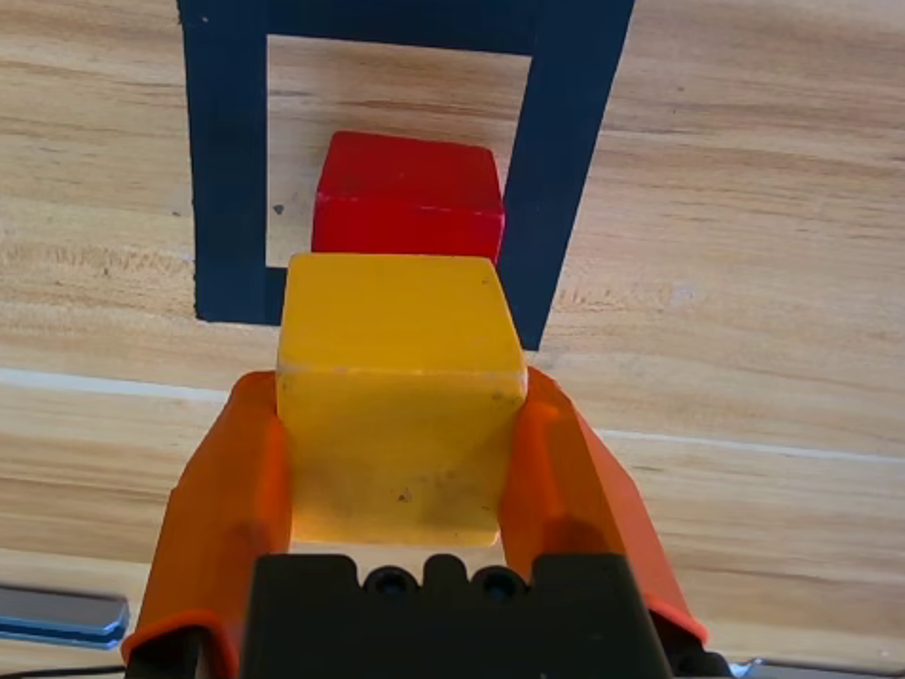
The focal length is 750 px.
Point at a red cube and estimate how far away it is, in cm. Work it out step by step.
Location: (395, 194)
Opposite edges: (318, 190), (500, 200)
Apparent size = √((500 - 318)² + (200 - 190)²) = 182 px
Real size ≈ 3.9 cm
Depth = focal length × real size / apparent size = 750 × 3.9 / 182 = 16.1 cm
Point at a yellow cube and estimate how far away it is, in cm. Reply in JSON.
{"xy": [401, 365], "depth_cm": 12.3}
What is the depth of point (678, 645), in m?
0.091
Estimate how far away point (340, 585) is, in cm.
7.7
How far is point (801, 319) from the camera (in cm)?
20.9
